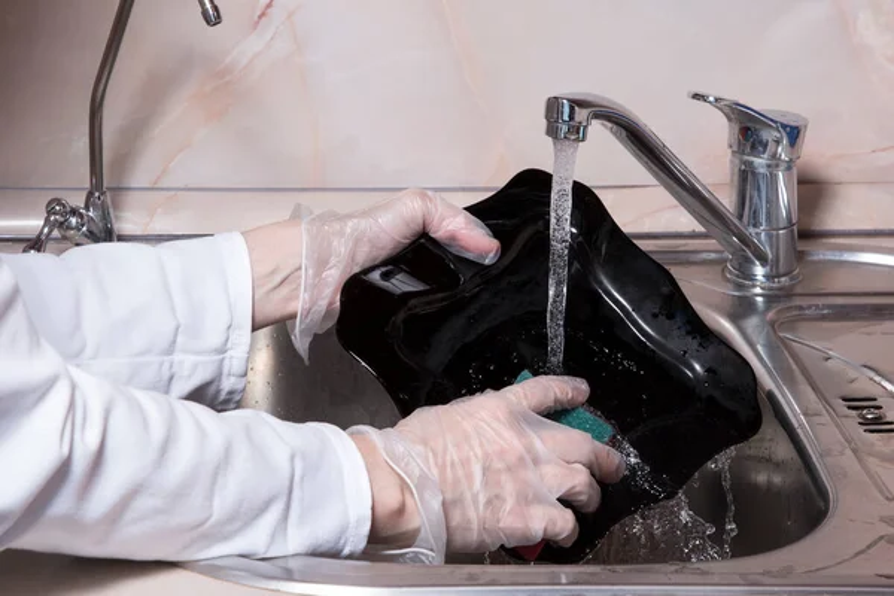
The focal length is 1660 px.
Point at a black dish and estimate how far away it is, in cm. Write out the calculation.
Location: (605, 340)
Edges: (370, 268), (760, 423)
Size in pixels = √((760 − 370)² + (423 − 268)²) = 420 px
True size ≈ 27.6 cm
Depth = focal length × true size / size in pixels = 1660 × 27.6 / 420 = 109.1 cm
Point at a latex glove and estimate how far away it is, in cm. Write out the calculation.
Location: (498, 467)
Edges: (373, 479), (620, 458)
Size in pixels = √((620 − 373)² + (479 − 458)²) = 248 px
True size ≈ 14.3 cm
Depth = focal length × true size / size in pixels = 1660 × 14.3 / 248 = 95.7 cm
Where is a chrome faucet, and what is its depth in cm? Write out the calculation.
Location: (748, 173)
Edges: (558, 96), (796, 227)
Size in pixels = √((796 − 558)² + (227 − 96)²) = 272 px
True size ≈ 19.0 cm
Depth = focal length × true size / size in pixels = 1660 × 19.0 / 272 = 116.0 cm
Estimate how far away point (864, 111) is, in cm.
129.6
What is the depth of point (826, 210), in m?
1.297
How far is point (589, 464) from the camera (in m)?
0.986
